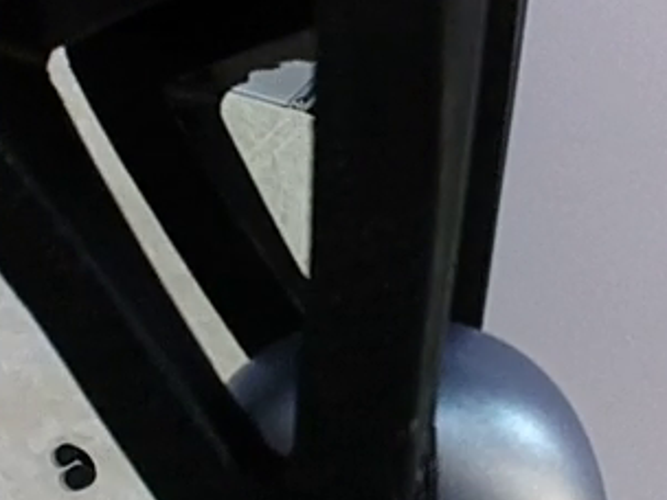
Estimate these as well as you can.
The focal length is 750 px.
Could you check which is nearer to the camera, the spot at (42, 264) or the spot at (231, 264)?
spot at (42, 264)
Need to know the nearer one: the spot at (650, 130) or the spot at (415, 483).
spot at (415, 483)
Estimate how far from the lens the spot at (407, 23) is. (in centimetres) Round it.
5
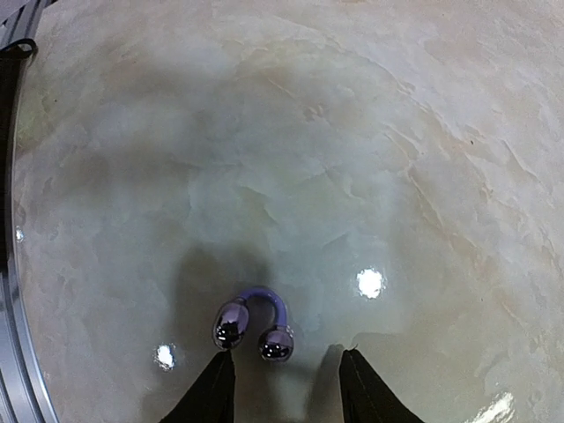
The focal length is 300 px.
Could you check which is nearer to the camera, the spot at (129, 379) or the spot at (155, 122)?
spot at (129, 379)
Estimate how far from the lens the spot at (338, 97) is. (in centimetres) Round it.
13
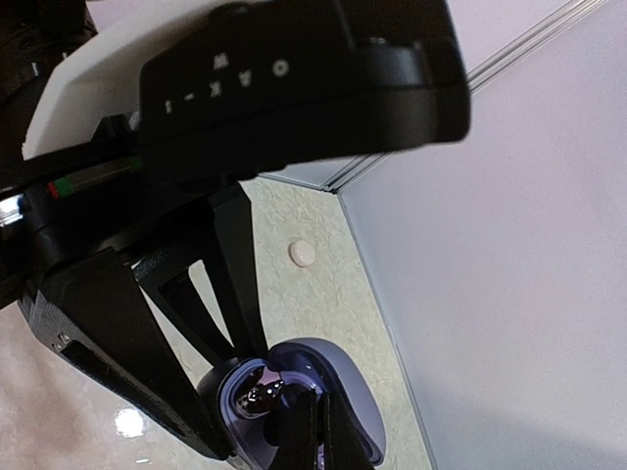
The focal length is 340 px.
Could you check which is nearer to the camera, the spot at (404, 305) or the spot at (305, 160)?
spot at (305, 160)
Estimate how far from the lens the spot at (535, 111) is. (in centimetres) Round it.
52
